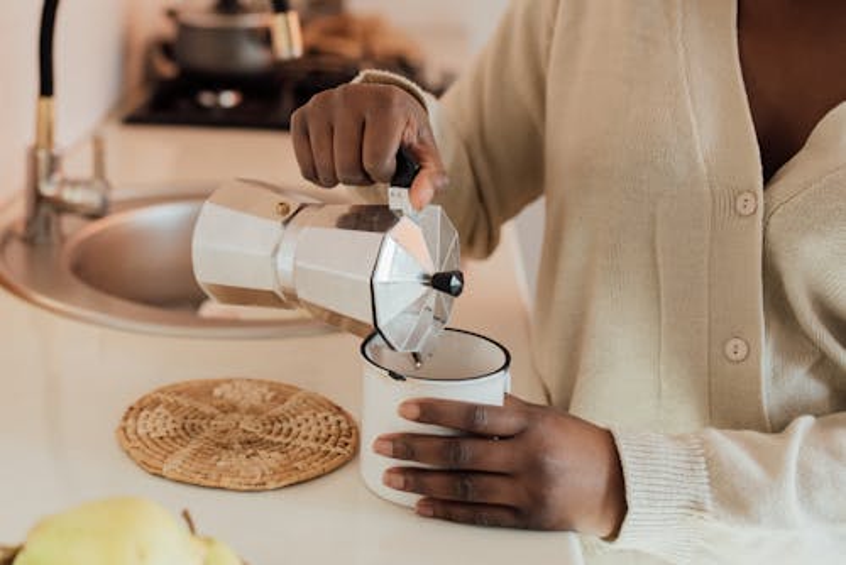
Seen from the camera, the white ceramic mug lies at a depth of 1.23 metres.
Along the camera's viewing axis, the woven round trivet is 1.33 metres out.
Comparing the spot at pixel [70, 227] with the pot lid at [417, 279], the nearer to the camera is the pot lid at [417, 279].
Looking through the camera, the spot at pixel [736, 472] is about 1.29 metres away.
